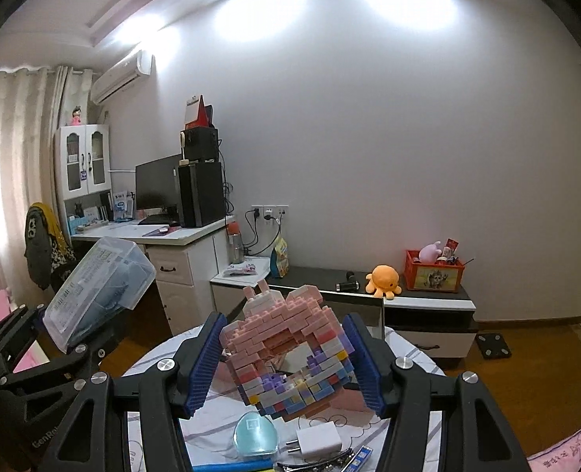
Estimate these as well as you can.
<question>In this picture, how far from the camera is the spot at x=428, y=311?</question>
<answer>Estimated at 101.4 cm.</answer>
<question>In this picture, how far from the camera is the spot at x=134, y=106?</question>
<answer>Estimated at 162.9 cm.</answer>
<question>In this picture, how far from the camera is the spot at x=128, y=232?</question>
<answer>Estimated at 136.7 cm.</answer>
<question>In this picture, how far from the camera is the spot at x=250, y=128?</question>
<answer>Estimated at 141.3 cm.</answer>
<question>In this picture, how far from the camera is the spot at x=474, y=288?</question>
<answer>Estimated at 124.9 cm.</answer>
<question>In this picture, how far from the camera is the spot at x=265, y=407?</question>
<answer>Estimated at 7.4 cm.</answer>
